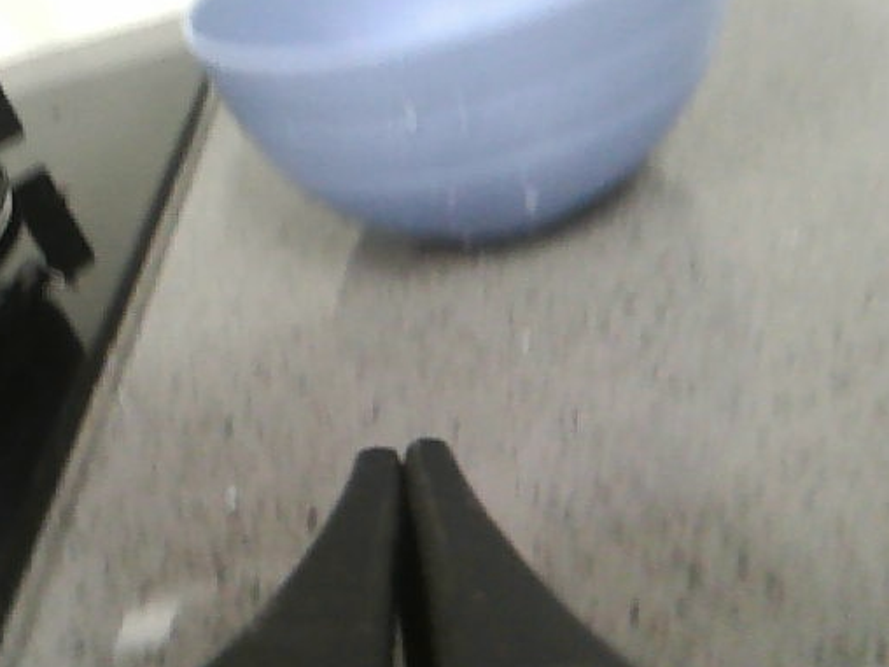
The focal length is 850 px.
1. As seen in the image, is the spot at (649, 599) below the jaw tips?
Yes.
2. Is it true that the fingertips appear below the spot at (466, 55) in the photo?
Yes.
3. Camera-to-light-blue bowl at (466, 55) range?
164 millimeters.
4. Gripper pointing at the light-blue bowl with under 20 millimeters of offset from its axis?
No.
